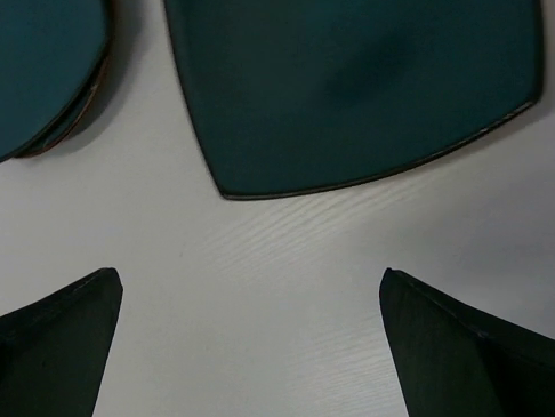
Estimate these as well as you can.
The distance between the lens and the point at (176, 191) is 315 mm.
As far as I can tell, the dark teal rounded-square plate seen at (354, 58) is 229 mm from the camera.
The segment joining the point at (107, 183) and the dark teal rounded-square plate seen at (354, 58) has a length of 210 mm.
